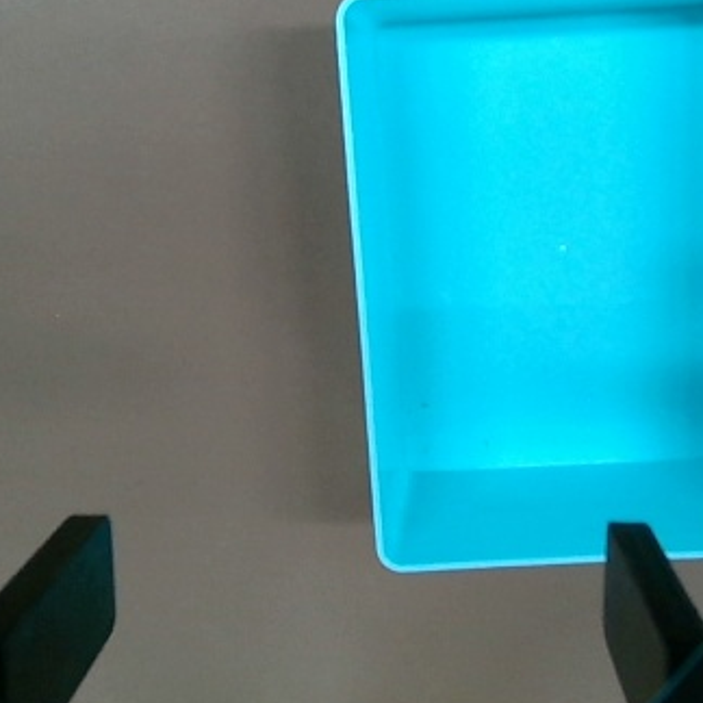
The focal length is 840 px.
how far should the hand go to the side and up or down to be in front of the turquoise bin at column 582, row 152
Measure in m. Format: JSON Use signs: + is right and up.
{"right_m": 0.116, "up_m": 0.066}
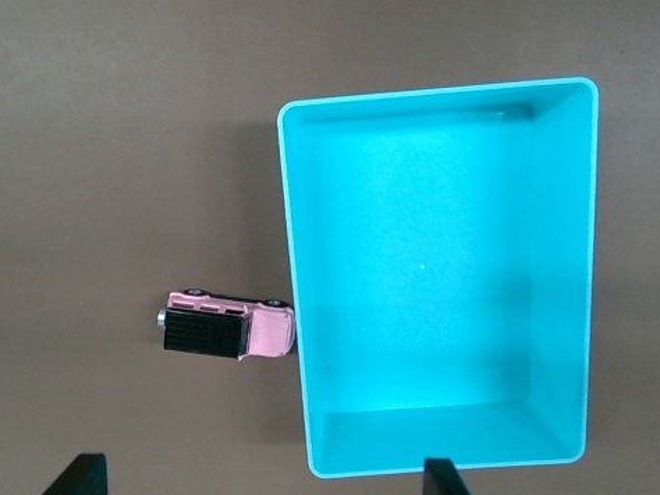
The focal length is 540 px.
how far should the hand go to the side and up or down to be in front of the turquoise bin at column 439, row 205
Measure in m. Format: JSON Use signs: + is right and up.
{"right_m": 0.144, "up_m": 0.081}
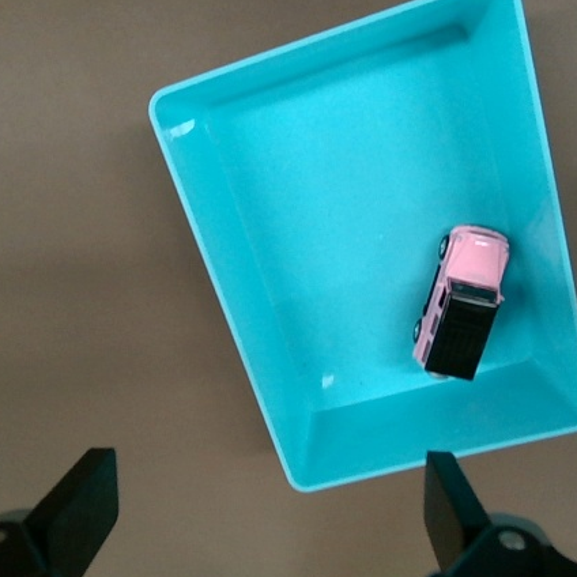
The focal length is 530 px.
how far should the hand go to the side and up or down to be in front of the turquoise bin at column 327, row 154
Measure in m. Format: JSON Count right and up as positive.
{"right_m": 0.028, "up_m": 0.125}
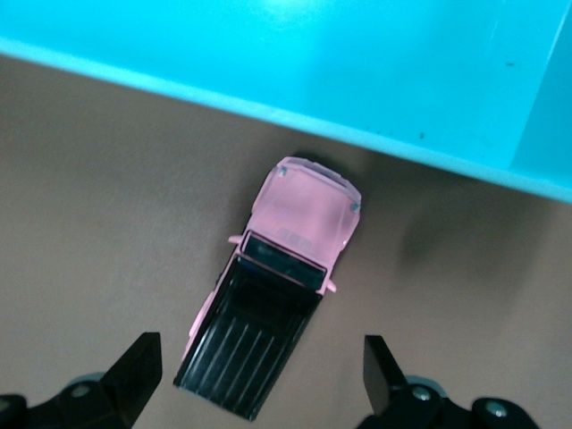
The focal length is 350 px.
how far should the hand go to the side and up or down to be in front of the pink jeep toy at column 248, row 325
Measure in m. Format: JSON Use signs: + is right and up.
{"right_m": -0.007, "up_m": 0.010}
